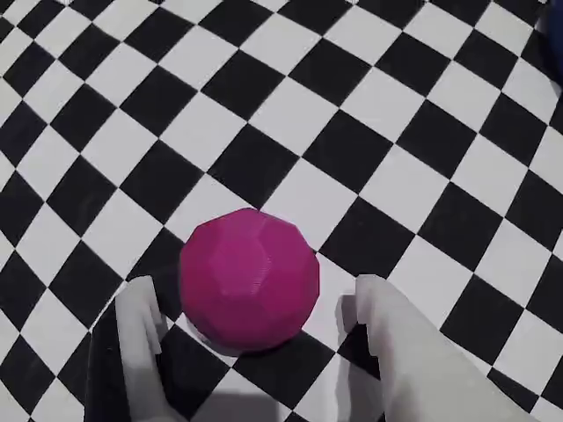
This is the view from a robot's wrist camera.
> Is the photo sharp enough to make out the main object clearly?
Yes, the main object can be made out clearly, though the image is a little soft.
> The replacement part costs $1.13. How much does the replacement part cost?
$1.13
> So how far is the spot at (347, 318) from the spot at (177, 137)? Use cm. Roughly is fine.
About 7 cm.
> how far away is the spot at (546, 267) from the pink ball located at (248, 277)
Use cm. Roughly is fine.
About 9 cm.
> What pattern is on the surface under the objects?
It has a black and white checkerboard pattern.
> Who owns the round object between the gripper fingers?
Can't tell from the photo.
